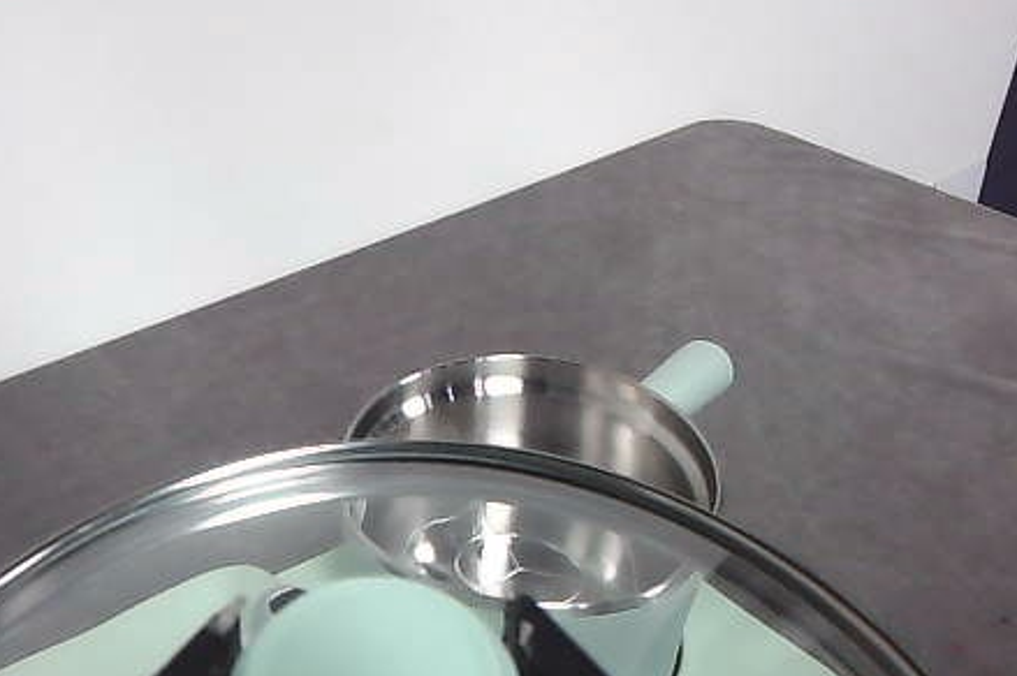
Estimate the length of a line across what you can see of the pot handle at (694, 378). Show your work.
True size ~ 2.9 cm
Edges: (671, 355), (714, 397)
Apparent size = sqrt((714 - 671)**2 + (397 - 355)**2) = 60 px
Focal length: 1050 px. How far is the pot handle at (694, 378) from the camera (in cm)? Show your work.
Distance = focal length * true size / apparent size = 1050 * 2.9 / 60 = 50.8 cm
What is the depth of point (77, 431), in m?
0.688
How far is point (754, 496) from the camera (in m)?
0.622
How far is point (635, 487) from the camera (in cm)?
17.8
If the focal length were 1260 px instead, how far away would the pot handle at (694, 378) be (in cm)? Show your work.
Distance = focal length * true size / apparent size = 1260 * 2.9 / 60 = 60.9 cm
